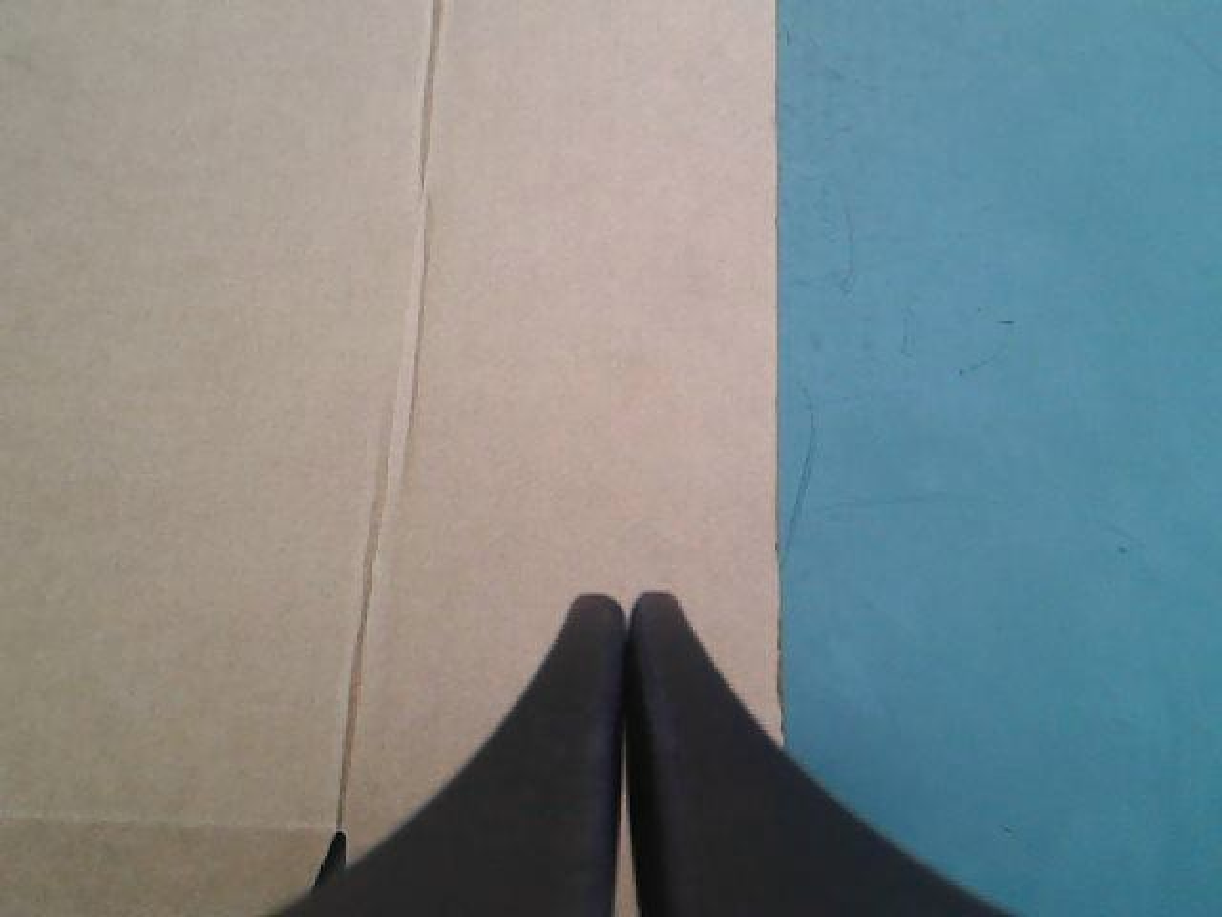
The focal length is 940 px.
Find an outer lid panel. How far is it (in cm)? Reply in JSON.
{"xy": [571, 344], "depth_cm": 25.7}
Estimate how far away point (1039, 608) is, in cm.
23.4
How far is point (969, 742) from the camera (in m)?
0.23
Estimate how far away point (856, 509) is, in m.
0.24
